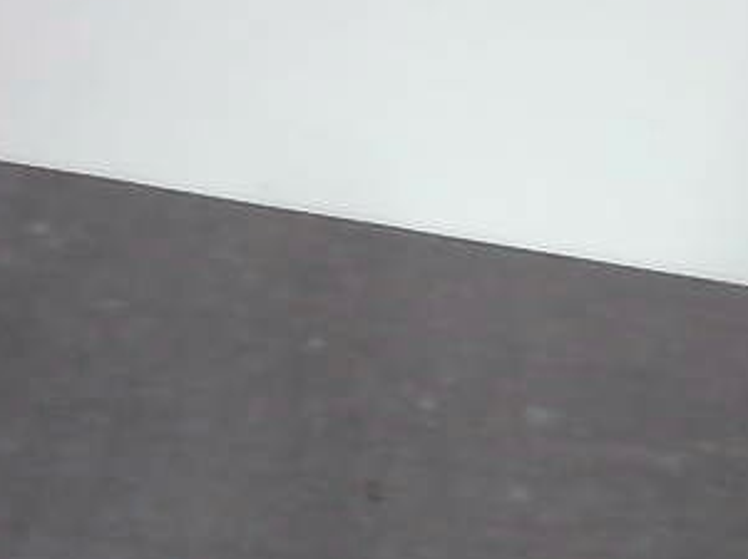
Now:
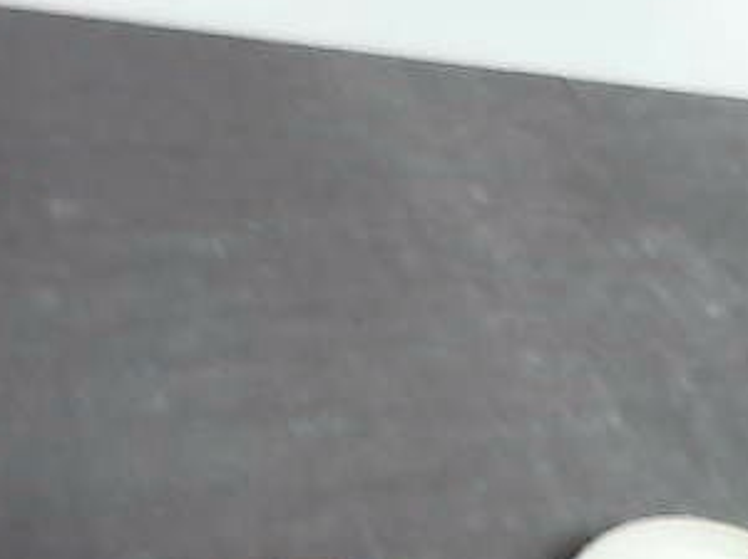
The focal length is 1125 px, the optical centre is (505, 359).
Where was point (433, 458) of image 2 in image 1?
out of view
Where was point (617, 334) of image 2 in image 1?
out of view
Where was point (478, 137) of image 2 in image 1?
out of view
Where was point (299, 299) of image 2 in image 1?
out of view
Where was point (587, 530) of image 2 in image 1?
out of view
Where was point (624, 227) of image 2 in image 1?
out of view
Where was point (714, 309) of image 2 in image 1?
out of view
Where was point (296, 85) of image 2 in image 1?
out of view
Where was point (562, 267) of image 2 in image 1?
out of view
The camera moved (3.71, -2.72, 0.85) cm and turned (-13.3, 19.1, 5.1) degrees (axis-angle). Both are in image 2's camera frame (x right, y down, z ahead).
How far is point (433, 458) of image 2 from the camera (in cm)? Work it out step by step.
Match in image 1: out of view, so can't triangulate
Depth ≈ 57.5 cm
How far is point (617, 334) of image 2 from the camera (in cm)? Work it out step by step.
Match in image 1: out of view, so can't triangulate
Depth ≈ 70.9 cm
